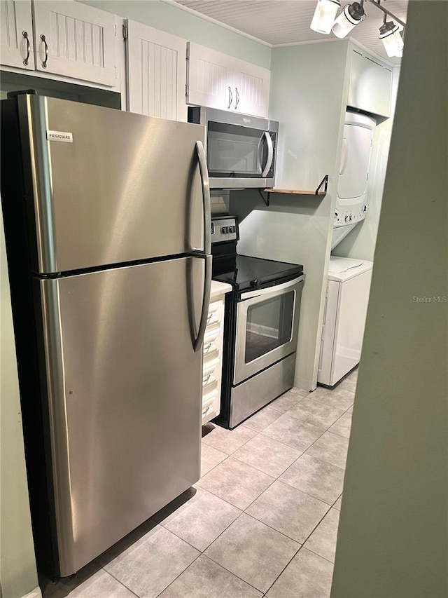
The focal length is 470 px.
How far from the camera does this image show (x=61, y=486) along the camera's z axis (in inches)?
64.8

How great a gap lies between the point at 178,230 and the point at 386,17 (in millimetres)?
1526

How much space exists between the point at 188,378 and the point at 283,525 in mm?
804

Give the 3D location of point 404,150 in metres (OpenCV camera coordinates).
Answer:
(0.26, -0.21, 0.67)

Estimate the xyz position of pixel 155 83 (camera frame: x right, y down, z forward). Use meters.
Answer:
(-0.33, -1.03, 2.24)

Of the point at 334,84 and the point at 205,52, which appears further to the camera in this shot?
the point at 334,84

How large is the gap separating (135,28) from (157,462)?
6.27 ft

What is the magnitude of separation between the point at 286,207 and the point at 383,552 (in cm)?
270

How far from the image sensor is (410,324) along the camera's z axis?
717 mm

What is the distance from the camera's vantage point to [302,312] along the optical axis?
132 inches

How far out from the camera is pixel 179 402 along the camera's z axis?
2080mm

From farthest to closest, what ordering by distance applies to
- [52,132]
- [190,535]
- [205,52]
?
[205,52]
[190,535]
[52,132]

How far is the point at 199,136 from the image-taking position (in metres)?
1.89

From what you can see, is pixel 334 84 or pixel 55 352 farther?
pixel 334 84

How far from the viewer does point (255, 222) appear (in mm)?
3443

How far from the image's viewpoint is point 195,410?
2195 mm

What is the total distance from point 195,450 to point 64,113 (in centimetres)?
157

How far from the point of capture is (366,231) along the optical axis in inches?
154

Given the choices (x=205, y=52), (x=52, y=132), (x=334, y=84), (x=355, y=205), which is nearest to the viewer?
(x=52, y=132)

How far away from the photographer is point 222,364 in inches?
110

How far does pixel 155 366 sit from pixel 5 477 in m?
0.65

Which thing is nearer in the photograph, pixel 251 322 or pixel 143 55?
pixel 143 55

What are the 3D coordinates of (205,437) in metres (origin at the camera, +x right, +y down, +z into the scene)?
(-0.11, 0.83, 2.82)
